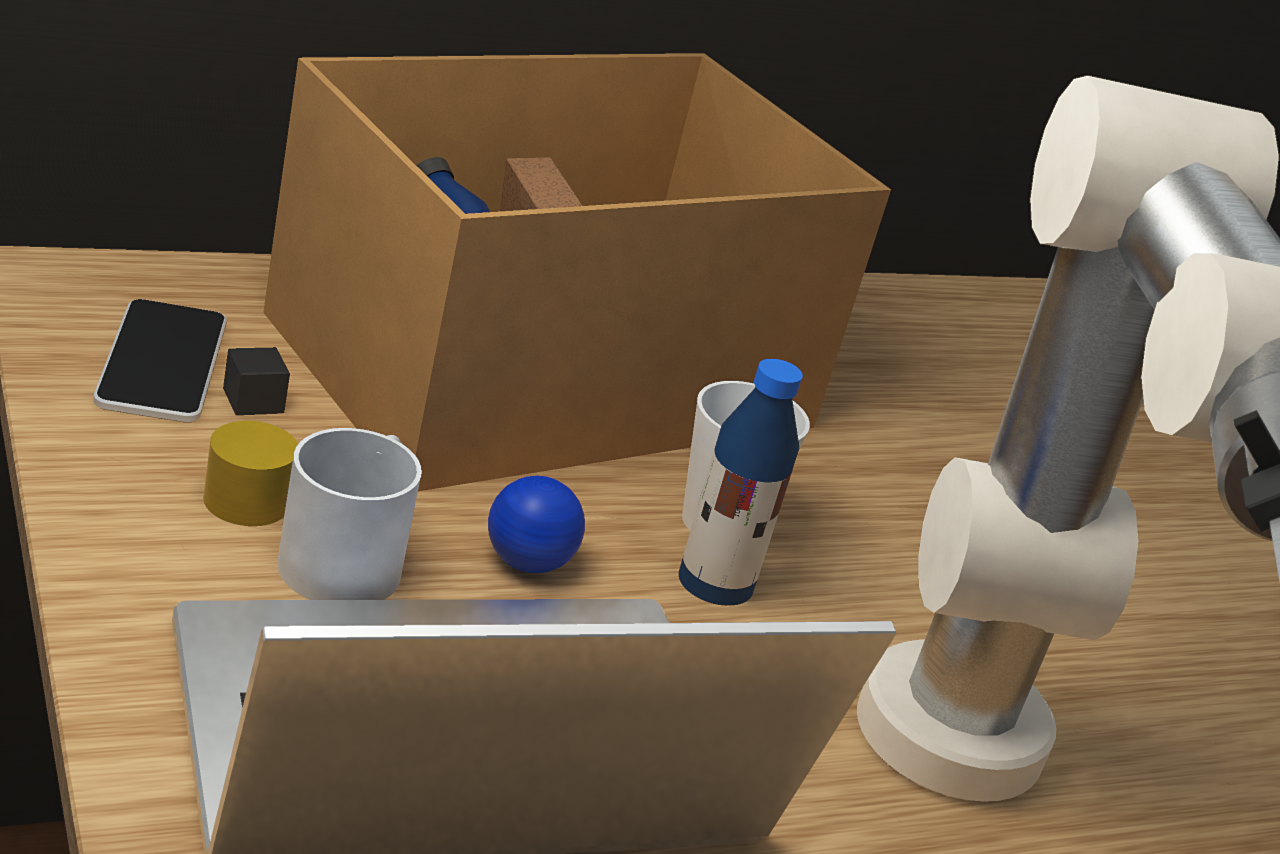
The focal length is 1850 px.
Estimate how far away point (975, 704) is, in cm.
116.3
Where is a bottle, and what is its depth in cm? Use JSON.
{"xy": [744, 490], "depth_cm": 124.4}
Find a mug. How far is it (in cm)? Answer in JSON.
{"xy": [343, 527], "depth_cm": 116.3}
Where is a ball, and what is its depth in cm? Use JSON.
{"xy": [536, 524], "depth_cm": 123.3}
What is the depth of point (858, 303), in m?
1.761
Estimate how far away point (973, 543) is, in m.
1.091
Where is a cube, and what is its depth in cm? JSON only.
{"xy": [256, 381], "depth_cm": 134.7}
